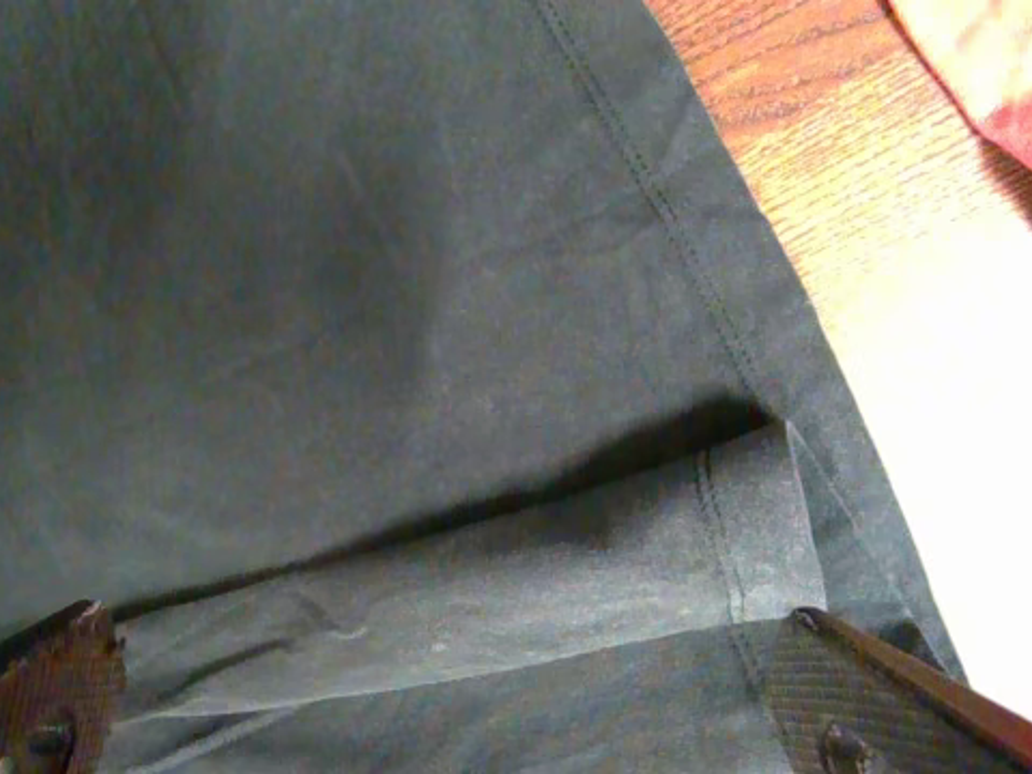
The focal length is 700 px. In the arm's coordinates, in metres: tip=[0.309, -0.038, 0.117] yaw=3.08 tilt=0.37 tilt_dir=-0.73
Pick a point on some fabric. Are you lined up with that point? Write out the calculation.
Fabric: at (291, 323)
Where the gripper would land: (568, 419)
Gap right in the picture ≈ -0.094 m
Gap up in the picture ≈ 0.025 m
Picture right, in the arm's axes = (cos(yaw), sin(yaw)) = (cos(3.08), sin(3.08)) = (-0.998, 0.062)
Picture up, in the arm's axes = (-sin(yaw), cos(yaw)) = (-0.062, -0.998)
Move = gap right * picture right + gap up * picture up = -0.094 * (-0.998, 0.062) + 0.025 * (-0.062, -0.998) = (0.092, -0.031) m
Goal = tip + move = (0.309, -0.038) + (0.092, -0.031) = (0.401, -0.069) m
Length of the move = sqrt(0.092^2 + (-0.031)^2) = 0.097 m
Lined up (within 0.02 m)? 0.097 >= 0.02, so no
